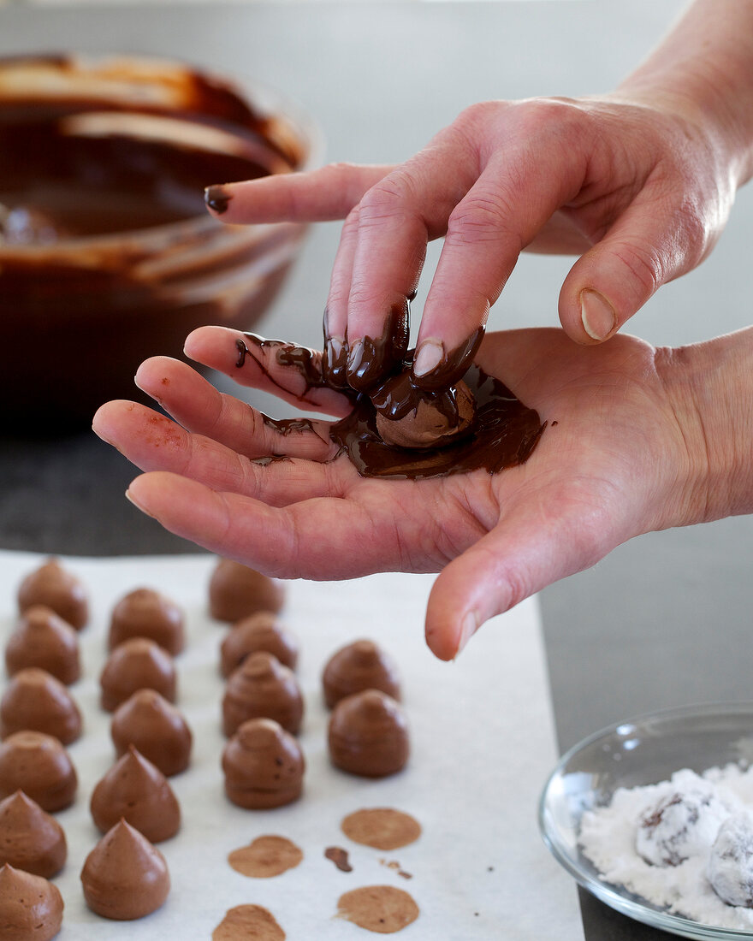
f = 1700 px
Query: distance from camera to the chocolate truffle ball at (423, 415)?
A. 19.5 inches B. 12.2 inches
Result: A. 19.5 inches
